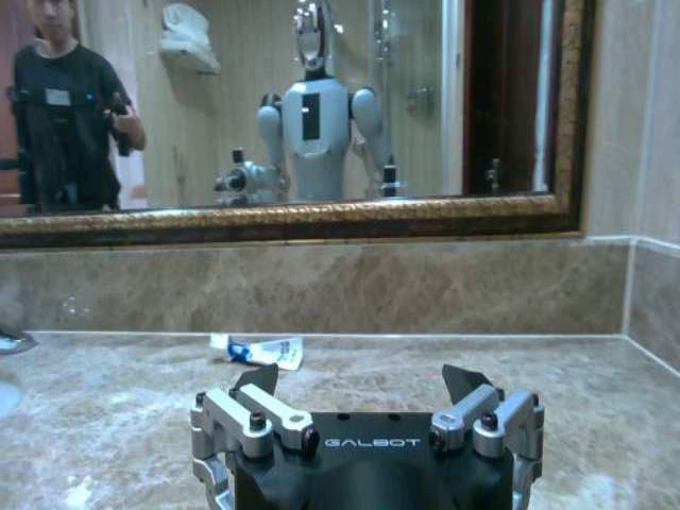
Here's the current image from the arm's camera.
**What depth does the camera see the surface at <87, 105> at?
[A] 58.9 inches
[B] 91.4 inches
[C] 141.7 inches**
A

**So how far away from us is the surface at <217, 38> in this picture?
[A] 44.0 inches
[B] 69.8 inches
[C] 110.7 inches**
C

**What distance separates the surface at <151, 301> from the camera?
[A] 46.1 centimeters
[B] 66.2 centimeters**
B

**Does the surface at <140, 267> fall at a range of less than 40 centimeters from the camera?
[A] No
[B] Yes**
A

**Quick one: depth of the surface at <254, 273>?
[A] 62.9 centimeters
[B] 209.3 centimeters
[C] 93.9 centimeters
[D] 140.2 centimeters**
A

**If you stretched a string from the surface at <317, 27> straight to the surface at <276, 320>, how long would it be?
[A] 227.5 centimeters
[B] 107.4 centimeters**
B

